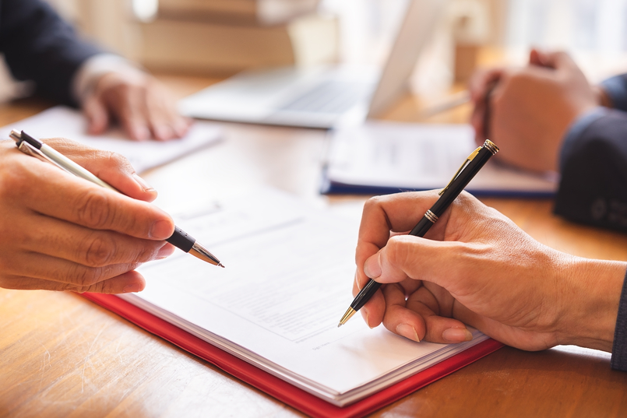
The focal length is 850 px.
Prompt: Could you tell me how long the black and silver pen @ (85, 174) is in the real world? Answer in centimetres.
Response: 13.6

Prompt: Where along the depth axis is the shirt cuff @ (98, 72), counting from the camera? Answer in centimetres.
Response: 94.4

